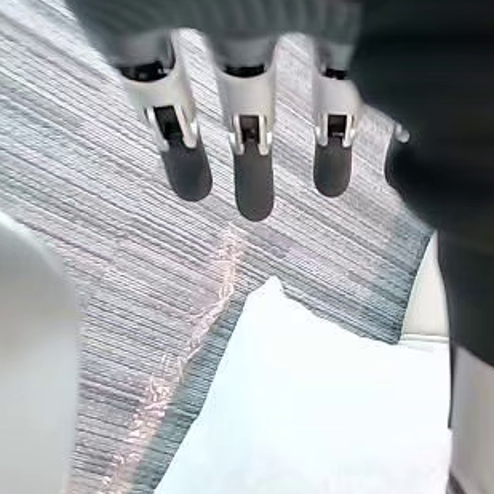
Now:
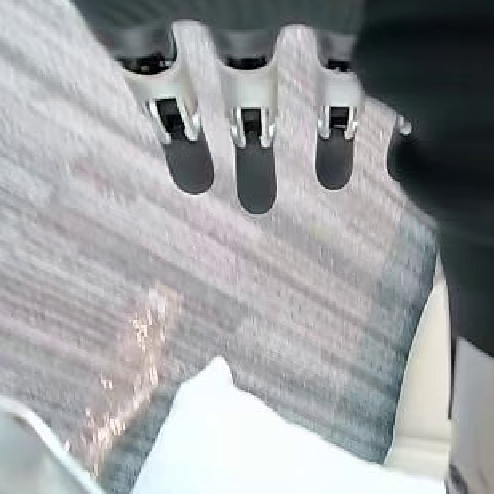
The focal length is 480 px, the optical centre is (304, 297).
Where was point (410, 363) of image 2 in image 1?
[415, 281]
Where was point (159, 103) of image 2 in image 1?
on the gripper
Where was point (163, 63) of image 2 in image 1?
on the gripper
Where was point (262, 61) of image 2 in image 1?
on the gripper
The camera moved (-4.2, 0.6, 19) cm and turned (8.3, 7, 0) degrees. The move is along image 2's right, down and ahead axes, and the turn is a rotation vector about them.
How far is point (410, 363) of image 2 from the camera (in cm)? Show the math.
Same point in image 1: (415, 281)
Lens distortion: small
Corrected for the turn = (415, 281) rotated by (-8.3, -7, 0) degrees = (355, 350)
Parallax in x = 355 - 410 = -55 px
Pixels from centre = 355 - 304 = 51 px
Depth = (focal length * move right - pixels from centre * move ahead) / parallax = (480 * (-4.2) - 51 * 19) / (-55) = (-2016 - 969) / (-55) = -2985 / (-55) = 54.3 cm
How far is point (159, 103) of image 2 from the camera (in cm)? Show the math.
Same point in image 1: it moves with the camera, so can't triangulate
Estimated depth ≈ 15.0 cm
